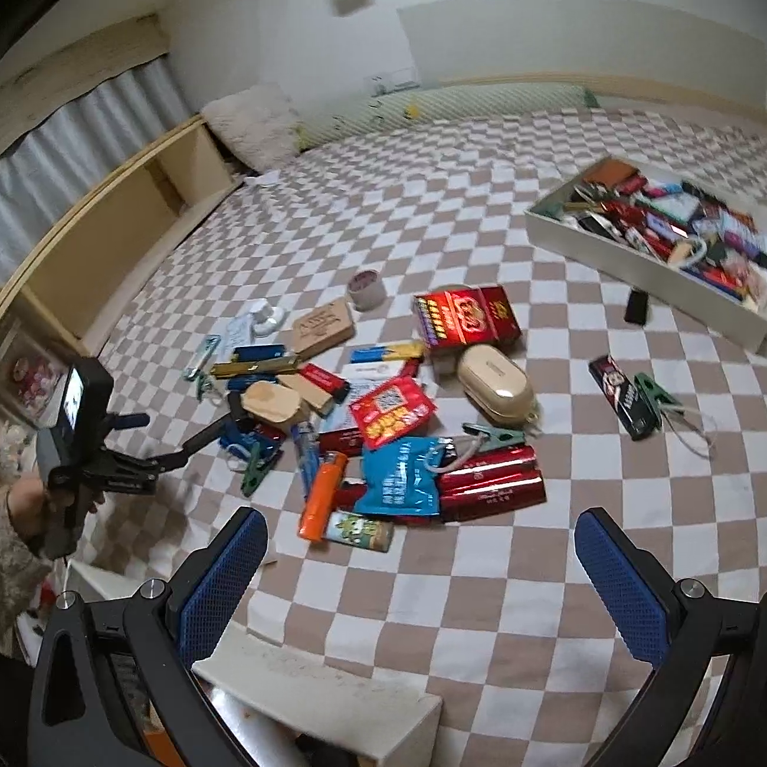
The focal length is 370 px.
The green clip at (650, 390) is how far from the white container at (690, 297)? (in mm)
126 mm

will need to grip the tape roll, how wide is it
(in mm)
43 mm

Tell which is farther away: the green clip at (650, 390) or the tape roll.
the tape roll

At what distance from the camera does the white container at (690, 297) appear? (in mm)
280 mm

